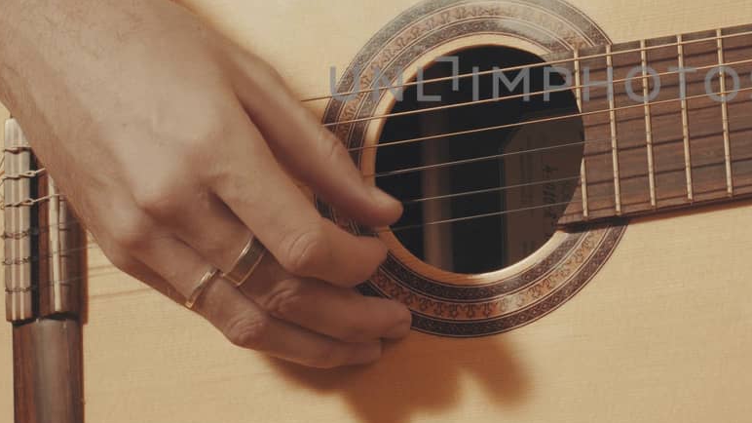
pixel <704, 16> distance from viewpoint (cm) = 43.0
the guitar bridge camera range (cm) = 46.6
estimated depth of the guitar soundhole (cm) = 47.6
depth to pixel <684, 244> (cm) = 41.9
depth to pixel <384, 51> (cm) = 45.5
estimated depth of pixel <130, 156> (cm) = 41.4
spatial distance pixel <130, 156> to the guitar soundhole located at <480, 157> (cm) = 12.6
